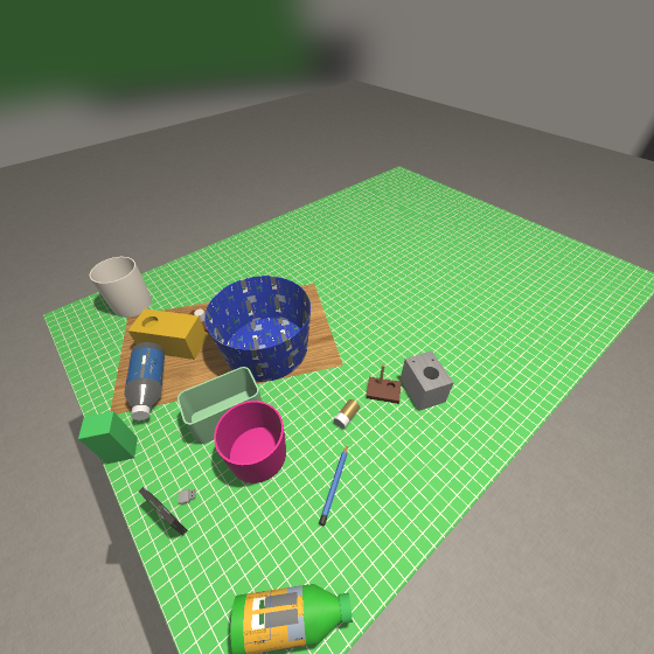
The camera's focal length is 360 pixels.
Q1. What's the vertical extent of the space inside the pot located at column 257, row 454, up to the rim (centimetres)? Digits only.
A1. 8

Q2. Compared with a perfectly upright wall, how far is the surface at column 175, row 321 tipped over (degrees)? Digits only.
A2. 90

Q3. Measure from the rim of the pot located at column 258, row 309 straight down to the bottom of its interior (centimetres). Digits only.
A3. 12

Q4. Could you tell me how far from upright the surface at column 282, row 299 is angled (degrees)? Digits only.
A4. 7

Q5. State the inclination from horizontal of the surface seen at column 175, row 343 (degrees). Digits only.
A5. 90

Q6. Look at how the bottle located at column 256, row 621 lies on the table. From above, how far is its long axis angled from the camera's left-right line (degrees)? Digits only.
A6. 7

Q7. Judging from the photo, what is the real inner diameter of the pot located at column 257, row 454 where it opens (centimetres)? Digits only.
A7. 10

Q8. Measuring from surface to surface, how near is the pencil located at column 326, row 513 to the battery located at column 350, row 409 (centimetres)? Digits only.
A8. 3

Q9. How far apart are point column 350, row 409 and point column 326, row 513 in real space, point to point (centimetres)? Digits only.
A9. 18

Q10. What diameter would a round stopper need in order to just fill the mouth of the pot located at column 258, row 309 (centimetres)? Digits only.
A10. 21

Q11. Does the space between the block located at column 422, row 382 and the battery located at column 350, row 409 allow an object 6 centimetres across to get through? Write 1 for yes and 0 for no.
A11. 1

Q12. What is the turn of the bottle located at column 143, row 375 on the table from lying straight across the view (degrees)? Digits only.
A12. 76

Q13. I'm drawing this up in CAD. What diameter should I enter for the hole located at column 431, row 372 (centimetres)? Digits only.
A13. 3

